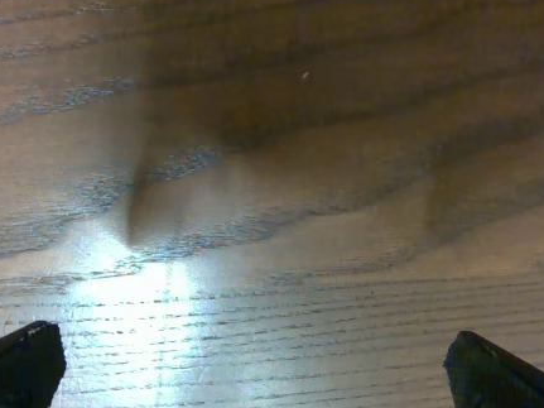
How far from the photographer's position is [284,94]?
0.370ft

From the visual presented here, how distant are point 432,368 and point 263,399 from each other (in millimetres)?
57

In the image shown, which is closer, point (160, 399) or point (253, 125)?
point (253, 125)

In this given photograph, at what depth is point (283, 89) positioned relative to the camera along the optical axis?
0.11m

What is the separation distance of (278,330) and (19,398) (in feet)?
0.25

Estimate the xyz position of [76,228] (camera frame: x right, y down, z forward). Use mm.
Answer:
(-59, 7, 121)

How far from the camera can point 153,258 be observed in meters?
0.12

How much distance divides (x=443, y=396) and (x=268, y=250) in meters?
0.08

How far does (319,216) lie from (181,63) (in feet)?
0.19

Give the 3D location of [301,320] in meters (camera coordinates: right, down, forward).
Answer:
(0.009, 0.037, 0.131)

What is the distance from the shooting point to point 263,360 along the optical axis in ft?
0.44

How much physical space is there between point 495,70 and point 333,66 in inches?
1.70

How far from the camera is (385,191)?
12.0cm

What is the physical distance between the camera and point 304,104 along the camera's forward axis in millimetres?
114

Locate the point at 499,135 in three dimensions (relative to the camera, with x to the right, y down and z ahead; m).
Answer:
(0.063, -0.019, 0.117)

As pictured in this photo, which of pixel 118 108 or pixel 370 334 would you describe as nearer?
pixel 118 108

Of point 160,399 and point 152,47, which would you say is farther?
point 160,399

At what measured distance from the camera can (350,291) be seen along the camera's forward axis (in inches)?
5.06

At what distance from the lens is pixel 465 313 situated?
131 mm

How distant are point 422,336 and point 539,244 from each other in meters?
0.04

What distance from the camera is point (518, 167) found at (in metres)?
0.12
